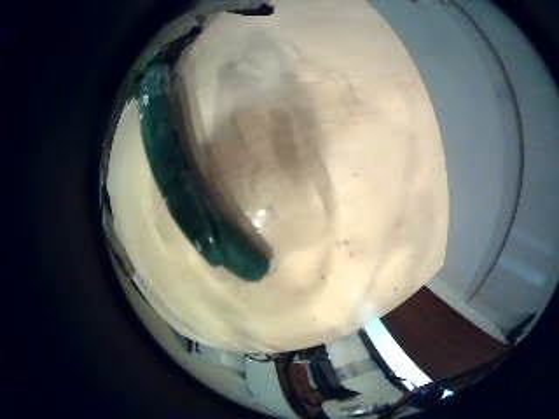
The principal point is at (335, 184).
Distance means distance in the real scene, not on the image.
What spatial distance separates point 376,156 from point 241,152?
0.135m

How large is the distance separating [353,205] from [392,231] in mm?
75

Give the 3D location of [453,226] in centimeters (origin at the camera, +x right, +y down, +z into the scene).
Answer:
(25.2, 8.9, 21.2)

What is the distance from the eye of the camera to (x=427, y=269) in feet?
0.746

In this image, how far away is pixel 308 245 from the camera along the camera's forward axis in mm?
129

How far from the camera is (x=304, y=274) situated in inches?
5.24

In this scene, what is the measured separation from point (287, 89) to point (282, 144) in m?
0.053

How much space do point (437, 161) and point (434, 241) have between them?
161 mm

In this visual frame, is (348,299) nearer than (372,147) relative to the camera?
No

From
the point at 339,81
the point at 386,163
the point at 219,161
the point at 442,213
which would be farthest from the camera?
the point at 442,213

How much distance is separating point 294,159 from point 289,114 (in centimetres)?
4.2

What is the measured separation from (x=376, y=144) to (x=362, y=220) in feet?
0.290

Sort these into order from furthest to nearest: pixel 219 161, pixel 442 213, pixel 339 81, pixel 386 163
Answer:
pixel 442 213 → pixel 386 163 → pixel 339 81 → pixel 219 161

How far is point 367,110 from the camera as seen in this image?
0.425ft

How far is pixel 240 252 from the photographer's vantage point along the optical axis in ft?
0.297

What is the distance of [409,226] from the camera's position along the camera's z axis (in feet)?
0.575

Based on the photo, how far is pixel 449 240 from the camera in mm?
229

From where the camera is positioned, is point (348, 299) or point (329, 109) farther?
point (348, 299)

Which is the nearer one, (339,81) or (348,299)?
(339,81)

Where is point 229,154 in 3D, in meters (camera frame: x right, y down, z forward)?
(-0.094, -0.027, 0.095)

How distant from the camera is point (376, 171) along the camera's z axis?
0.143 m

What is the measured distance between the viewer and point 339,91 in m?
0.117

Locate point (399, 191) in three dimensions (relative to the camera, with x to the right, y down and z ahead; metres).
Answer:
(0.081, 0.009, 0.158)
